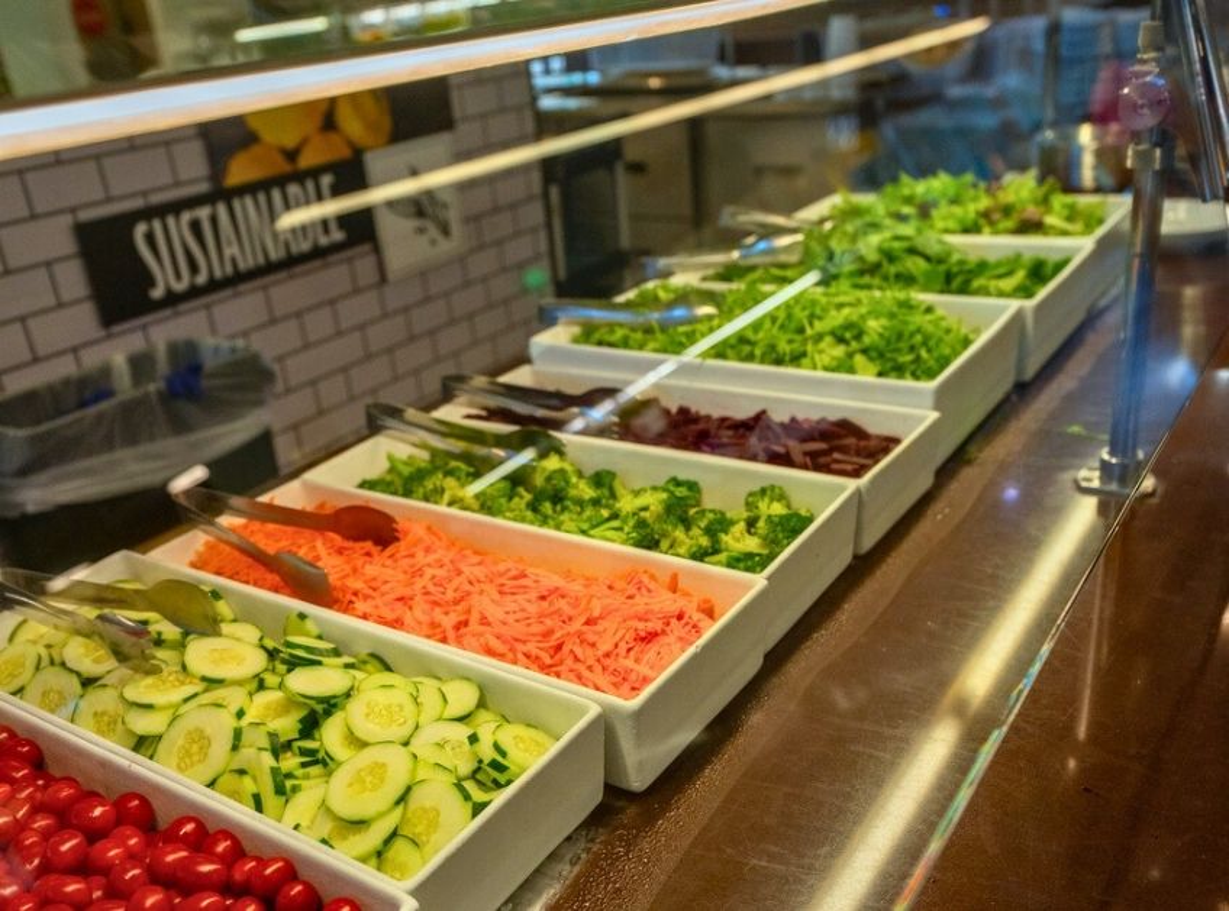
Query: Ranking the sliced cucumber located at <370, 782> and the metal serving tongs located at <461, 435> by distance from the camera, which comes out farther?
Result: The metal serving tongs
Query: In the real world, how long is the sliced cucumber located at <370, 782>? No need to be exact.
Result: 61 mm
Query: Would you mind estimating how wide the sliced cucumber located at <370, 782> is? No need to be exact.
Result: 42 mm
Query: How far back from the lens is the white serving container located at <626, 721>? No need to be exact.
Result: 1179 mm
